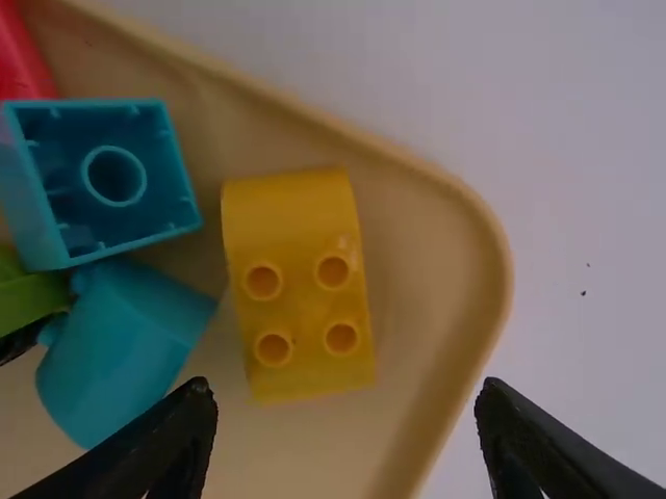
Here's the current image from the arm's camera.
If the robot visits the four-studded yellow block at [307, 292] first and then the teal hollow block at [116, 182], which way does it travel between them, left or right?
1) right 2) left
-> 2
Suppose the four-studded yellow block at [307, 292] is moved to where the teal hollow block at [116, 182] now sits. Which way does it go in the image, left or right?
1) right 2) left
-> 2
